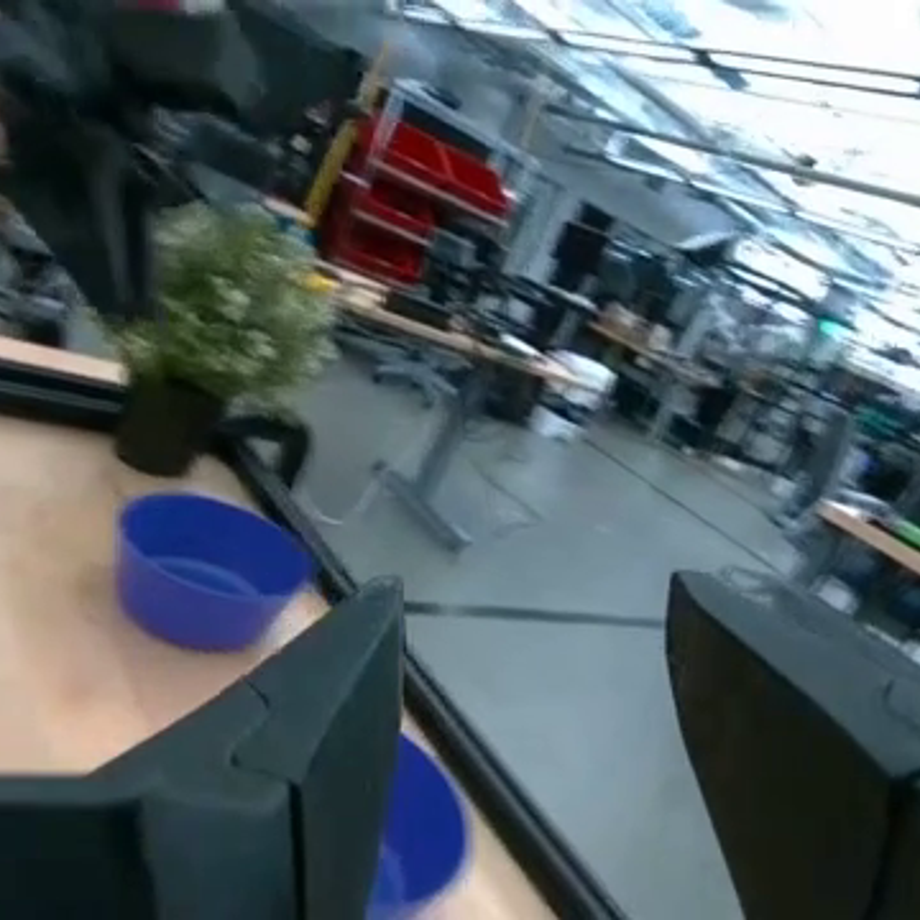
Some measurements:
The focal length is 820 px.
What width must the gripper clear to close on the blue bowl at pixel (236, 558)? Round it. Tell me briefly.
About 10cm across.
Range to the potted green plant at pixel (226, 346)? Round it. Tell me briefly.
It's 58cm away.
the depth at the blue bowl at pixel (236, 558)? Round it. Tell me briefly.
It's 55cm away.
